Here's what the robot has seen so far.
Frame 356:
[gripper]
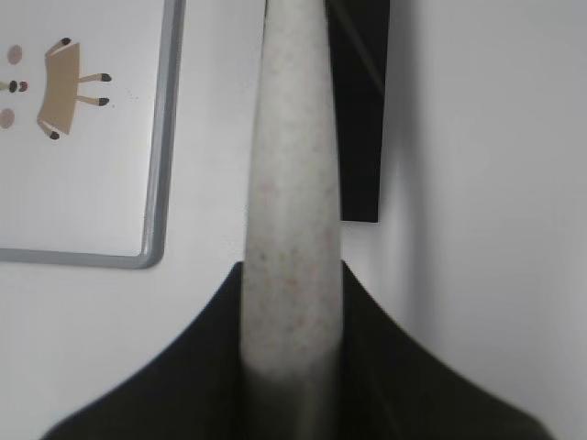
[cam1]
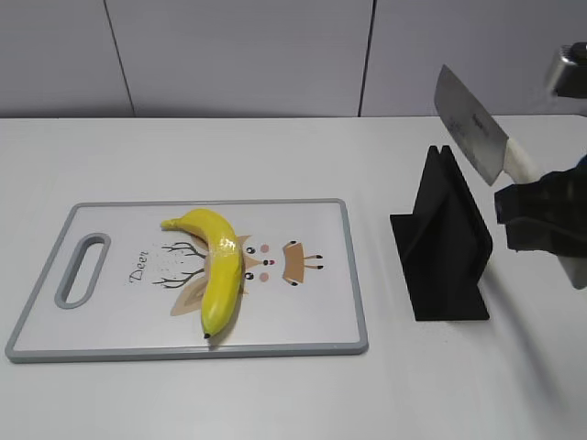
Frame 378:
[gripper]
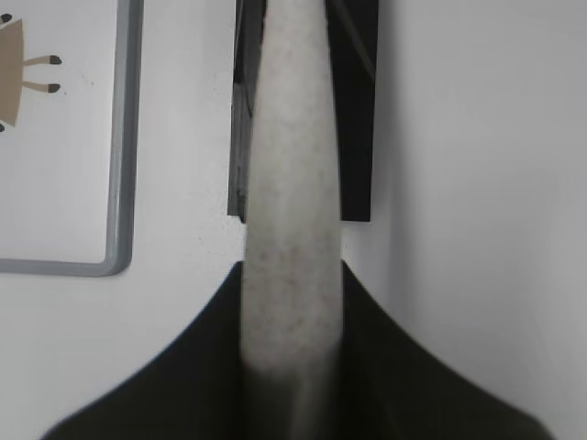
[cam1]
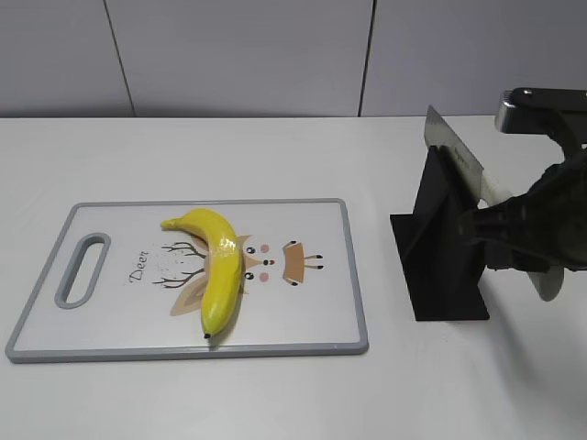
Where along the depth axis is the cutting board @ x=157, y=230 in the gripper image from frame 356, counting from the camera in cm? 27.9 centimeters
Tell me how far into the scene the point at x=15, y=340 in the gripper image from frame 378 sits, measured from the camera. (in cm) 25.5 centimeters
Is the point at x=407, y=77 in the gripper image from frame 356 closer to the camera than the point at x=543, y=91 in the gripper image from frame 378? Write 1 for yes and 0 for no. 0
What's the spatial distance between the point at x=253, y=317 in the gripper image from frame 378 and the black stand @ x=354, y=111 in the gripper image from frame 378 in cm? 17.1 centimeters
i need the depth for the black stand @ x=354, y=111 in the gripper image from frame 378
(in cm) 23.9 centimeters
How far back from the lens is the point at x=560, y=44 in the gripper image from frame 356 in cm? 26.3 centimeters
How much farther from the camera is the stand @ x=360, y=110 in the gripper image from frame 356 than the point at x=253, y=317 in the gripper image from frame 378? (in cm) 18.0 centimeters
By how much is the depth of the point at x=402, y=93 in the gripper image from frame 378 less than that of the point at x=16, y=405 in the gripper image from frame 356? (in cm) 4.1 centimeters
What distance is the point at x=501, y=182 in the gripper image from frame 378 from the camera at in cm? 23.7 centimeters
